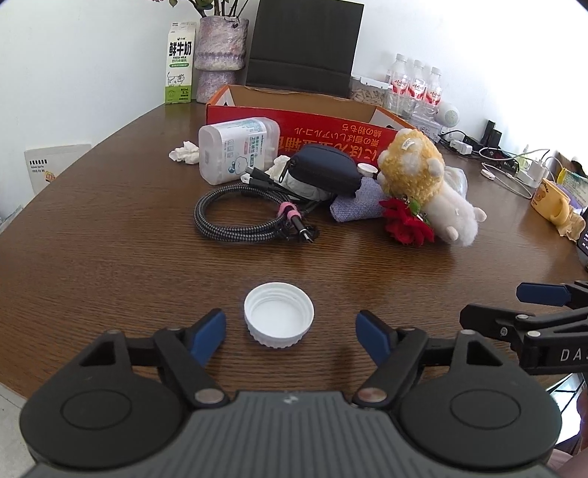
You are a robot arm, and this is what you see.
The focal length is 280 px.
Tell me the distance between the camera and the milk carton at 179,68. Report lengths in millimetres. 581 mm
Give the depth of the wipes pack at 235,148 relative to the camera. Report lengths in millimetres. 274 mm
Of the dark pouch at 322,168 and the white bottle cap at 278,314, which lies nearer to the camera? the white bottle cap
Give the depth of the red cardboard box at 305,126 relative to the camera. Report lengths in millimetres. 347 mm
Distance of the flower vase at 220,53 relative to the milk carton at 179,68 (millimetres)? 123 mm
Please estimate how far the dark pouch at 322,168 lies from the wipes pack at 235,148. Report lengths in millimetres. 98 mm
Could you estimate how far the spot at pixel 285,231 is from the camera (millimetres)? 223 mm
As seen in the photo, which lies farther from the camera: the purple cloth at 355,206 or the spot at pixel 283,325? the purple cloth at 355,206
